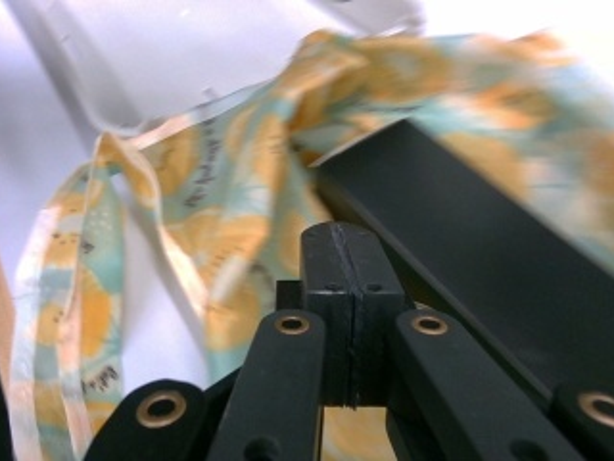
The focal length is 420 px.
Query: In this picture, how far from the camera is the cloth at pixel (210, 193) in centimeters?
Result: 17.5 centimeters
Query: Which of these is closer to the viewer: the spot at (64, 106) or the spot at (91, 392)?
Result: The spot at (91, 392)
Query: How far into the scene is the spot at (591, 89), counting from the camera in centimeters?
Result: 14.7 centimeters
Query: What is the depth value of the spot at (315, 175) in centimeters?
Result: 15.5 centimeters
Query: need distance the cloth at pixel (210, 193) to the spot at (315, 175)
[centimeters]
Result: 4.8 centimeters
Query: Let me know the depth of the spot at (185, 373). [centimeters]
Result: 15.9 centimeters
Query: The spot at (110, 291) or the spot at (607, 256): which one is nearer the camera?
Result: The spot at (607, 256)
